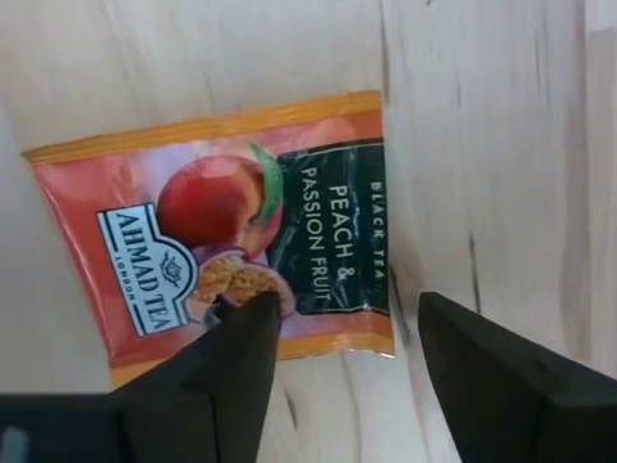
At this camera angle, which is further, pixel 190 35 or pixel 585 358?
pixel 585 358

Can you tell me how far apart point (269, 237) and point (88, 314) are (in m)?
0.051

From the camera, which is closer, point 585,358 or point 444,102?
point 444,102

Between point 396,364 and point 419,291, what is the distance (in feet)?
0.072

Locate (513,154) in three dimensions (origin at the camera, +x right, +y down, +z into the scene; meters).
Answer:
(0.047, -0.017, 0.095)

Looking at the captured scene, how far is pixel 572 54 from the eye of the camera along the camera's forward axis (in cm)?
8.9

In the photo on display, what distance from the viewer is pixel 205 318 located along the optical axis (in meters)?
0.100

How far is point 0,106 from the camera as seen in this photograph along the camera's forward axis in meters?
0.089

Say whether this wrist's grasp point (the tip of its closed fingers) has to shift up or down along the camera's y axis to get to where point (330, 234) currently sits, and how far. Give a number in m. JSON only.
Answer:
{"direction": "up", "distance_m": 0.019}

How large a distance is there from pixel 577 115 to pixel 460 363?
61 mm

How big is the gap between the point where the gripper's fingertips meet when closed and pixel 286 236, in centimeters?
2.8

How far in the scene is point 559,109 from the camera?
9.2 centimetres

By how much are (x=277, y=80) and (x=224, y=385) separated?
0.061 metres

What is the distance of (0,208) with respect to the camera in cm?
9.5

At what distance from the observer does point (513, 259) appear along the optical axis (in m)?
0.103

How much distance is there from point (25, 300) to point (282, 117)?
7.8 cm

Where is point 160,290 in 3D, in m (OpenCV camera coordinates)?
(-0.035, 0.014, 0.097)

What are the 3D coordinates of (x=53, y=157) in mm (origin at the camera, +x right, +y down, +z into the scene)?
(-56, -16, 91)

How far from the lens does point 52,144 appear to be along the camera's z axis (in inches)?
3.60

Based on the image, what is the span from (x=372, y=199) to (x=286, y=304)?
0.032 m

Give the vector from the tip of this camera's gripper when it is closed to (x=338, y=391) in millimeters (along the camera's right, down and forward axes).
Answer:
(-2, 24, 4)

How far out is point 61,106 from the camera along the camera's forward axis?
89 mm

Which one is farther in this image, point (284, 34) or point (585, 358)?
point (585, 358)

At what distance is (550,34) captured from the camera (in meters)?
0.088

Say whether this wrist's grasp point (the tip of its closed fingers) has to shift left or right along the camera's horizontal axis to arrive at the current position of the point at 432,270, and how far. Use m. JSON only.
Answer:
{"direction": "right", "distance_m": 0.020}
